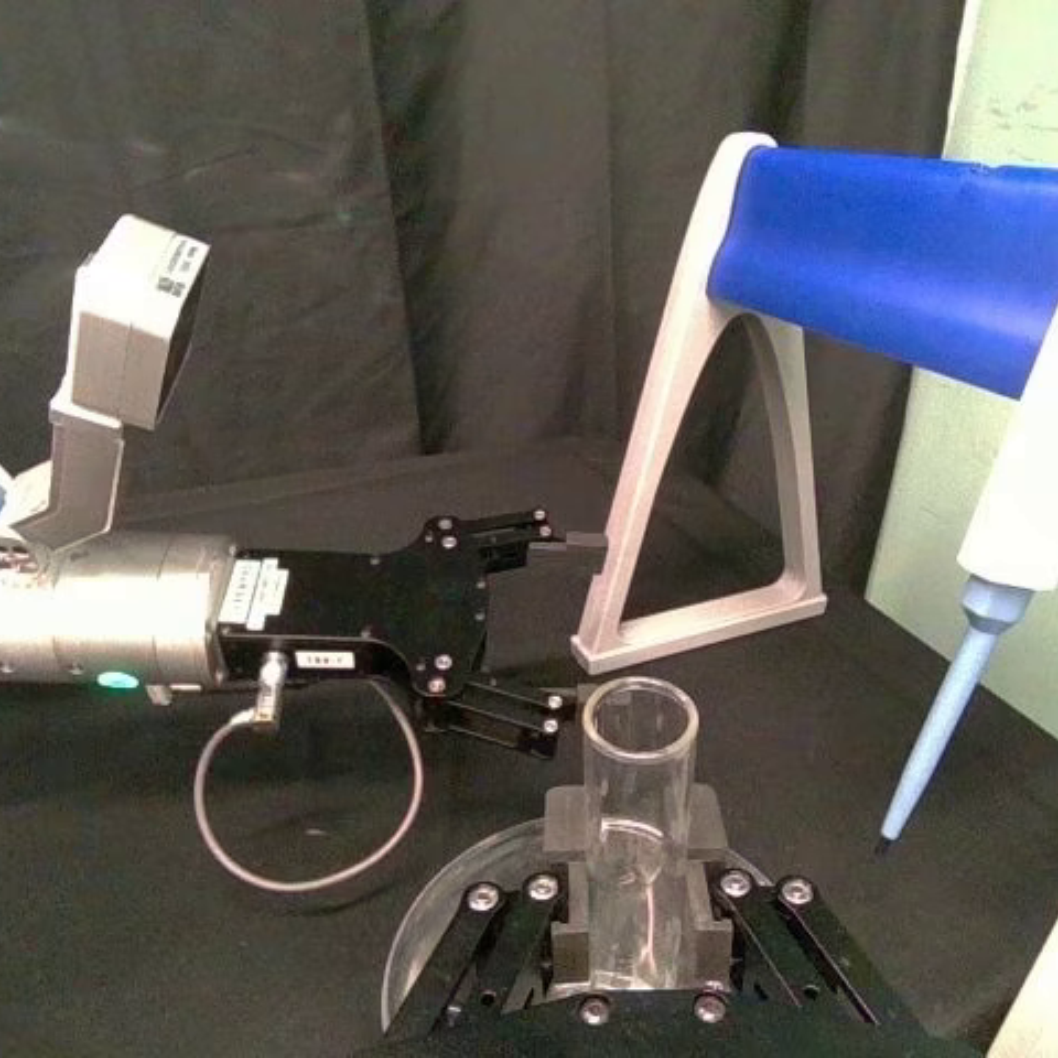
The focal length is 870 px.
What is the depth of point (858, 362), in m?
0.830
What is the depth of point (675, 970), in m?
0.140
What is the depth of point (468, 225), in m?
0.708
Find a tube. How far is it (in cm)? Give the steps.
Location: (638, 721)
Edges: (589, 833), (688, 833)
Size in pixels = 688 - 589 = 99 px
Physical size ≈ 1.6 cm
Distance from the camera = focal length * physical size / size in pixels = 870 * 1.6 / 99 = 14.1 cm
